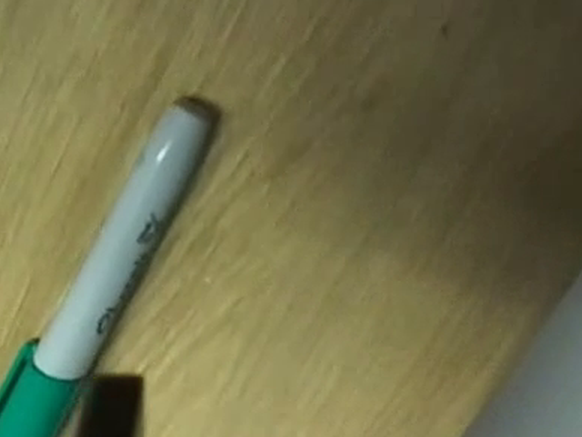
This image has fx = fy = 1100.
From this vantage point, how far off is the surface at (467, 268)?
~33.8 cm
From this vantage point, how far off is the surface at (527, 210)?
~33.4 cm
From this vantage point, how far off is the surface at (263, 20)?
~29.4 cm
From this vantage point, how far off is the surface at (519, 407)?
~42.3 cm
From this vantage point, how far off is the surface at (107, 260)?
~31.2 cm
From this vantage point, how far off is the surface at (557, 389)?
~42.3 cm
